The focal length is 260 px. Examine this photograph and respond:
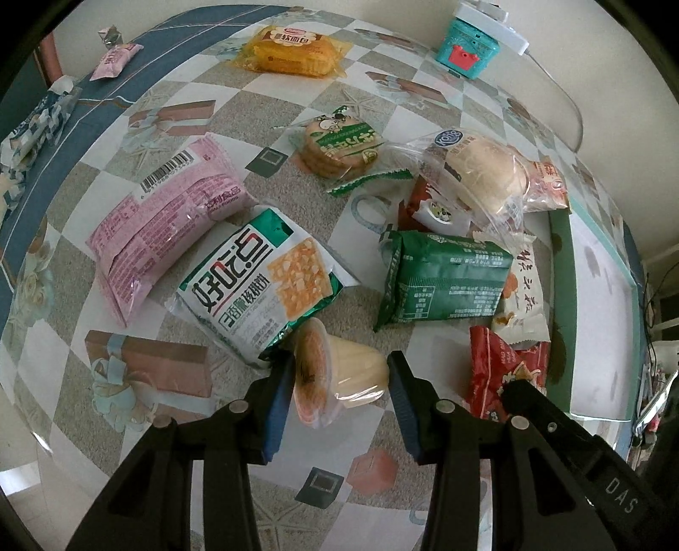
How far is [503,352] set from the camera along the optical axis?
0.400 ft

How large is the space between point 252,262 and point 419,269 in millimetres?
76

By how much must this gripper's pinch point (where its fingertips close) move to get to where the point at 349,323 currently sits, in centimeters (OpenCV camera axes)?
(0.6, -1.8, 1.1)

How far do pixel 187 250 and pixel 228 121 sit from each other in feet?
0.368

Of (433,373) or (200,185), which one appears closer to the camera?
(200,185)

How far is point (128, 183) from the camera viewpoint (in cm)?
13.1

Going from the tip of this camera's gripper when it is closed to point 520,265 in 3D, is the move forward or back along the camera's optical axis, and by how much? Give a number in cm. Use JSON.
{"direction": "forward", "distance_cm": 2.4}

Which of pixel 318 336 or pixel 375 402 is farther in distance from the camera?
pixel 375 402

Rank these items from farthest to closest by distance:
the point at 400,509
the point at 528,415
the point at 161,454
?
the point at 400,509 → the point at 528,415 → the point at 161,454

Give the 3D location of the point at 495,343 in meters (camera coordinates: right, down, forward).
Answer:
(0.088, 0.029, 0.125)

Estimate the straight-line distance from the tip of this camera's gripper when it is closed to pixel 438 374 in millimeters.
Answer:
64

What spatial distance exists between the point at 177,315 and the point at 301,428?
0.090m

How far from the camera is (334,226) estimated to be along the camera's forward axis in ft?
0.502

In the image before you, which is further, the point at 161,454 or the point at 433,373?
the point at 433,373

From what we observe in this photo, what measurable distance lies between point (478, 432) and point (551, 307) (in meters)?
0.196

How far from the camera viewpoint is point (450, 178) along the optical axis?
0.373ft

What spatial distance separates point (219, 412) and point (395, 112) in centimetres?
25.3

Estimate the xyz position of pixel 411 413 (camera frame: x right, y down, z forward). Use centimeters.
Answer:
(2.4, 4.1, 7.8)

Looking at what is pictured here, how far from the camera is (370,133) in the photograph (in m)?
0.150

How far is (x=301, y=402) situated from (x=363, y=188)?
0.134m

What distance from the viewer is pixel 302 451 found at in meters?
0.119

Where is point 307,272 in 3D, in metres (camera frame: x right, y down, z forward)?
(-0.014, -0.009, 0.116)

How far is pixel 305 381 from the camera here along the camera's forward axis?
0.355 feet

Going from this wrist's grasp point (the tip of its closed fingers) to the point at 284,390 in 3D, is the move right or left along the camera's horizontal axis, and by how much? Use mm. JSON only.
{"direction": "left", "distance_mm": 20}

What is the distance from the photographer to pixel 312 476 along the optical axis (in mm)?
115

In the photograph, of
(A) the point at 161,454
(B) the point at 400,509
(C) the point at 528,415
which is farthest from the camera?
(B) the point at 400,509

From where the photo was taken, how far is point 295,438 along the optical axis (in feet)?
0.393
